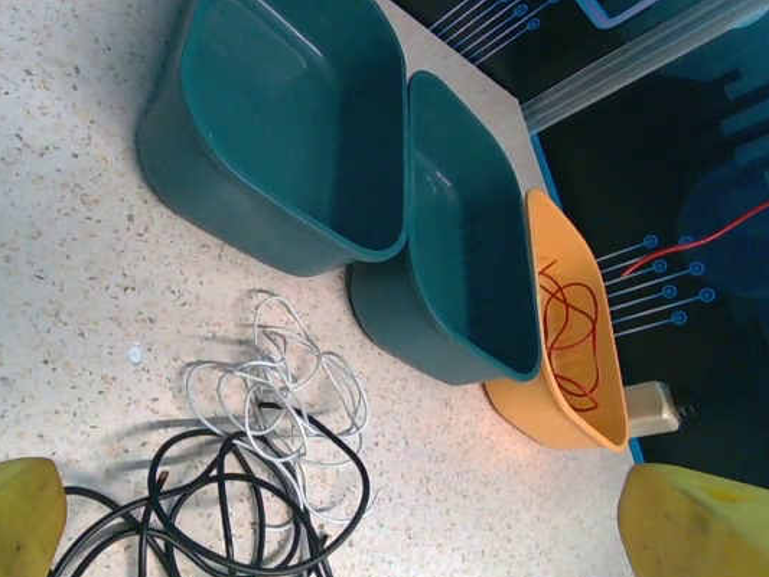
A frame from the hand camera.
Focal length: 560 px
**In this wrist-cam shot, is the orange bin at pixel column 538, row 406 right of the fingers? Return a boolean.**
true

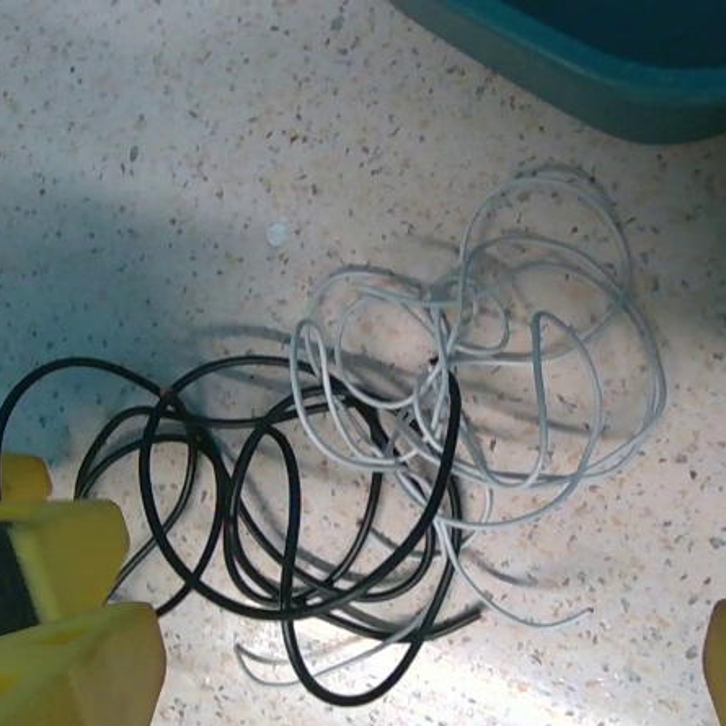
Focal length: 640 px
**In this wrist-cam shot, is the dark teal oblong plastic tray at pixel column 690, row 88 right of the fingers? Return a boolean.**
true

